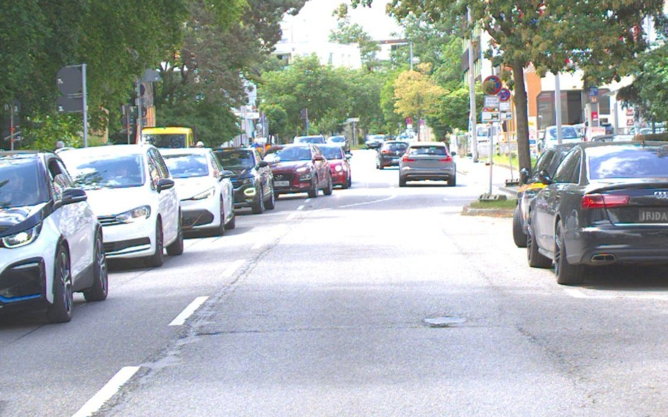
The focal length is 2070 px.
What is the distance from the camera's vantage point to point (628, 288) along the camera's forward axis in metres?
21.0

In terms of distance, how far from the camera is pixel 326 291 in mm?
20993

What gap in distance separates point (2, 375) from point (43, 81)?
124 ft

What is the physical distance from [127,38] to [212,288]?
36.5m

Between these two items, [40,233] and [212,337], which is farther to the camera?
[40,233]

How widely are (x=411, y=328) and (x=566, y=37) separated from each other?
22.6 metres

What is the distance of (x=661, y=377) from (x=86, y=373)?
3915 millimetres

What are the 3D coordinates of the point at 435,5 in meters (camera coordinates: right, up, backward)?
(2.07, 4.15, -42.33)

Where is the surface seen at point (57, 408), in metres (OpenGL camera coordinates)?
(-1.64, -1.18, -12.33)

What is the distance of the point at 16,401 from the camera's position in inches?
500

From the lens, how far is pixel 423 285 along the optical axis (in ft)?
71.3

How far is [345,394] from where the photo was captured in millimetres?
12538

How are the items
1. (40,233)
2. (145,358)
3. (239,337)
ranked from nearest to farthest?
1. (145,358)
2. (239,337)
3. (40,233)

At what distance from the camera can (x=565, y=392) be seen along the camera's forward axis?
12.4 meters

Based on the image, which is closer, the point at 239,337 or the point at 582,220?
the point at 239,337

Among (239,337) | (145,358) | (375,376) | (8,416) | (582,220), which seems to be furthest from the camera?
(582,220)

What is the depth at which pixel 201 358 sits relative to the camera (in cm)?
1465

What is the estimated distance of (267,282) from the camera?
73.8 feet

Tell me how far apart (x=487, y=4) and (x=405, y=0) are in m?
1.75

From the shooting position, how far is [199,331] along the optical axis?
16.8 metres

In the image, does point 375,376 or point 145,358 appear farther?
point 145,358

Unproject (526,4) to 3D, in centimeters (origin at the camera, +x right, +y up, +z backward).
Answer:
(370, 390, -3971)

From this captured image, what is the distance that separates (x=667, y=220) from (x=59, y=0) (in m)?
29.8
